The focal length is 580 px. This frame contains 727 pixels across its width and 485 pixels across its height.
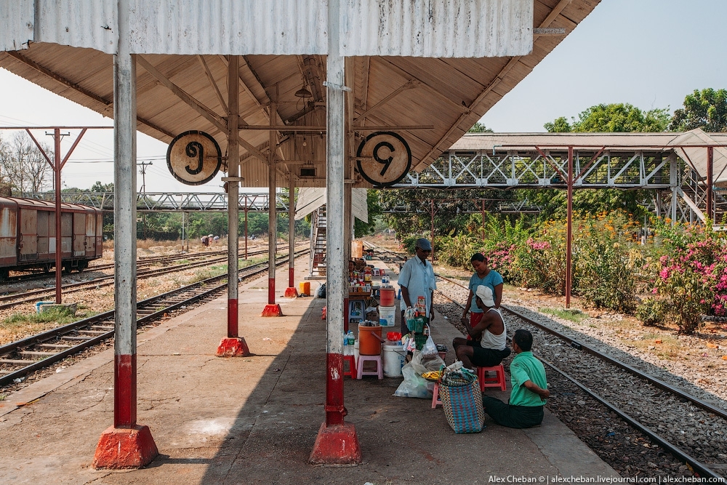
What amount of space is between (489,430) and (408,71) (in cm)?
489

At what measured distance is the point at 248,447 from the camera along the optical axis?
16.6 ft

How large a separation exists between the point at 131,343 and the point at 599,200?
125 feet

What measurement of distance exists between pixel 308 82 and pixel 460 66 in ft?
15.0

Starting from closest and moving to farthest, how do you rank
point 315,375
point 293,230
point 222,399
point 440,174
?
point 222,399
point 315,375
point 293,230
point 440,174

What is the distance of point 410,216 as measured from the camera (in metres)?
53.8

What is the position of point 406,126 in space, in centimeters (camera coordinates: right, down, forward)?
(69, -187, 940)

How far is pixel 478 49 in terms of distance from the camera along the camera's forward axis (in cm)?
484

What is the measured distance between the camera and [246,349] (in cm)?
881

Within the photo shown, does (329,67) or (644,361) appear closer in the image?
(329,67)

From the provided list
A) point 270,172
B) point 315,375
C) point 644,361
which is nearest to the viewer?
point 315,375

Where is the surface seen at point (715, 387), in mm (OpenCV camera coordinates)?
(4724, 1944, 7824)

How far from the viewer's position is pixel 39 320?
12.3m

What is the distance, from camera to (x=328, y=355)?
4.90m

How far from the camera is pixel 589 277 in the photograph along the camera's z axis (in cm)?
1578

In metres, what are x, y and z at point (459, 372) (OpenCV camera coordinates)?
(0.92, 1.25, 5.60)

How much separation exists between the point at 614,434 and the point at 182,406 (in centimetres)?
454

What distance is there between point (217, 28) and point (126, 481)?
3.59 metres

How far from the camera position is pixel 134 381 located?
471 cm

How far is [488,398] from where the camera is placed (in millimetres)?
5789

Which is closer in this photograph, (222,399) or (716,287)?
(222,399)

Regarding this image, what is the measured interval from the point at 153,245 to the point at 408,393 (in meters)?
69.3

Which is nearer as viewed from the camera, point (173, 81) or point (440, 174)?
point (173, 81)
